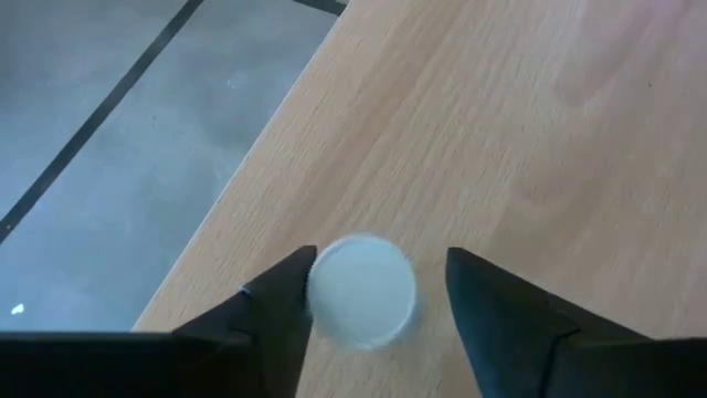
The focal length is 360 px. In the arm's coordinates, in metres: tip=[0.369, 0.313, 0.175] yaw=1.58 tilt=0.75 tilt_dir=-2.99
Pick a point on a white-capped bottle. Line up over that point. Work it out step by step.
White-capped bottle: at (361, 290)
Spot straight below the gripper: (389, 264)
Gap right in the picture: about -0.005 m
Gap up in the picture: about -0.011 m
Picture right, in the arm's axes = (cos(yaw), sin(yaw)) = (cos(1.58), sin(1.58)) = (-0.009, 1.000)
Picture up, in the arm's axes = (-sin(yaw), cos(yaw)) = (-1.000, -0.009)
Move = gap right * picture right + gap up * picture up = -0.005 * (-0.009, 1.000) + (-0.011) * (-1.000, -0.009) = (0.011, -0.005) m
Target = tip + move = (0.369, 0.313) + (0.011, -0.005) = (0.380, 0.308) m
Distance to move = sqrt(0.011^2 + (-0.005)^2) = 0.012 m
Lined up before the move (within 0.02 m)? 0.012 < 0.02, so yes
